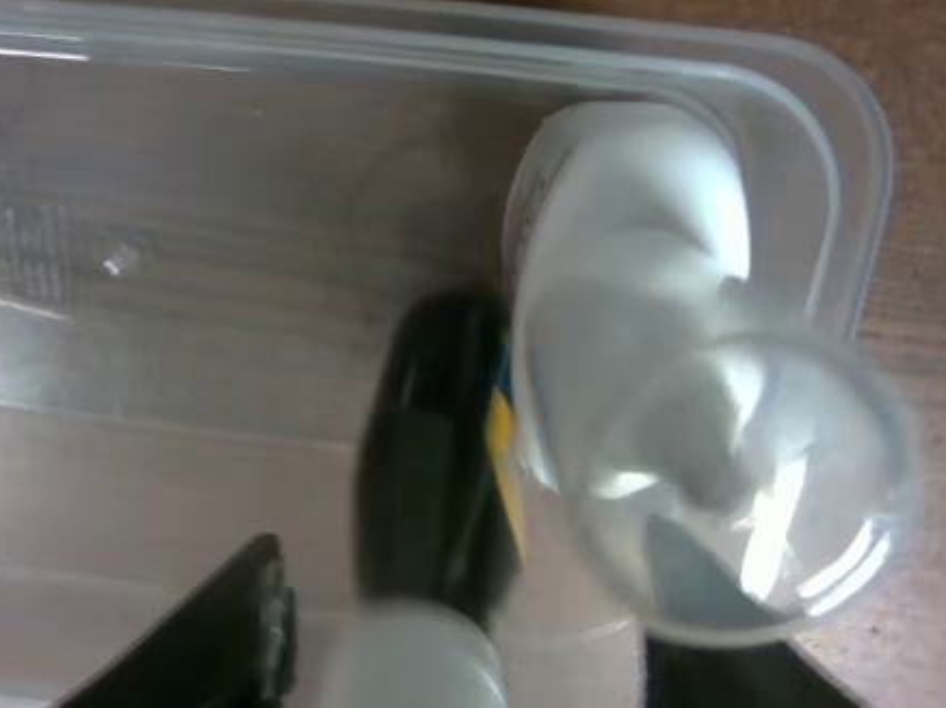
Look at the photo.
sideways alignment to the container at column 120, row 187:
left by 0.09 m
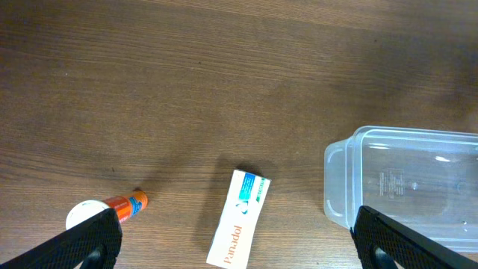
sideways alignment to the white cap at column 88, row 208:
left by 0.12 m
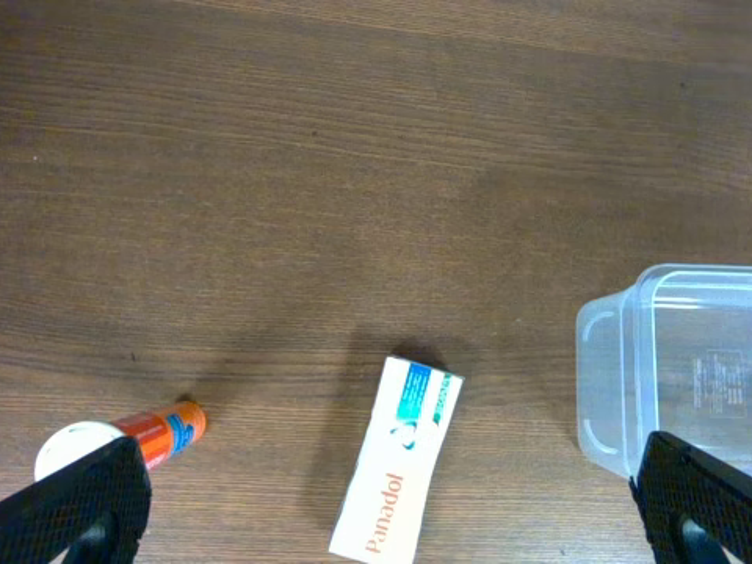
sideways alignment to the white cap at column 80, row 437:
left by 0.12 m
